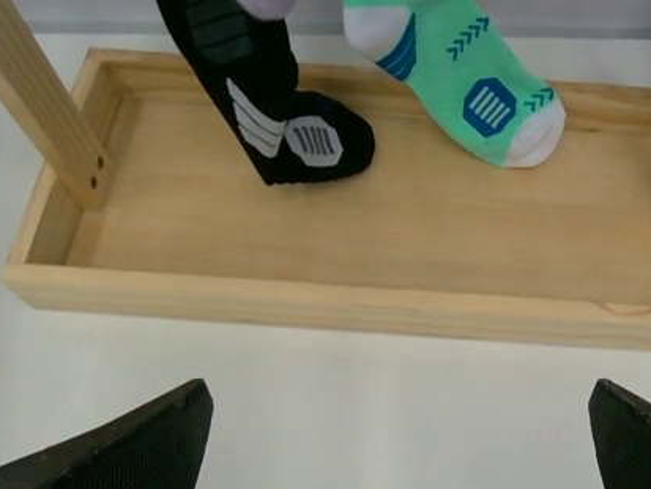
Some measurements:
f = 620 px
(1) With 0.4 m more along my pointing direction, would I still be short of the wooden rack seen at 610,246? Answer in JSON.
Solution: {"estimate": false}
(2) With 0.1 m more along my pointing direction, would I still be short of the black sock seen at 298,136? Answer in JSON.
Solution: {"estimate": true}
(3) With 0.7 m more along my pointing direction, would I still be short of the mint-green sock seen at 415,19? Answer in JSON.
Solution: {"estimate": false}
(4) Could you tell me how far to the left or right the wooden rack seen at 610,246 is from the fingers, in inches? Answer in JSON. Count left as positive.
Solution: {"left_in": -7.0}
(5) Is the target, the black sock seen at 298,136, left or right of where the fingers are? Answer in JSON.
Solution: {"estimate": "left"}
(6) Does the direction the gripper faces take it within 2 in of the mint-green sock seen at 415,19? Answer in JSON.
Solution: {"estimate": false}
